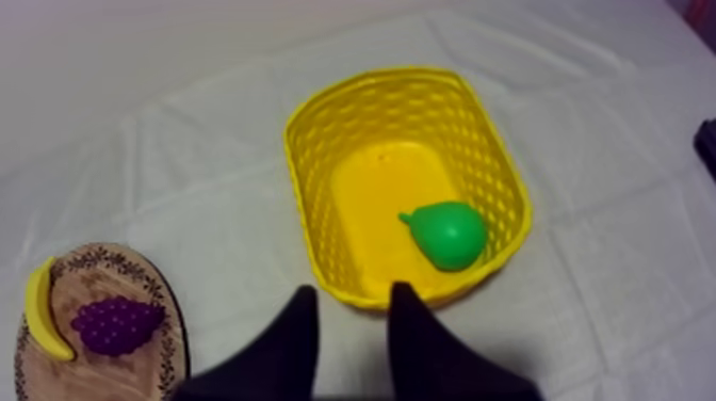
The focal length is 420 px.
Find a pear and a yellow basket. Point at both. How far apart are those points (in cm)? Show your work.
Pear: at (449, 230), depth: about 36.7 cm
Yellow basket: at (396, 148), depth: about 46.3 cm
Offset across the image: about 9.5 cm
Depth offset = 46.3 - 36.7 = 9.6 cm
Straight-line distance = sqrt(offset across the image^2 + depth offset^2) = sqrt(9.5^2 + 9.6^2) = 13.5 cm
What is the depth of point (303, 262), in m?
0.42
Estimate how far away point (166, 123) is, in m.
0.54
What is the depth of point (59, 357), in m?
0.37
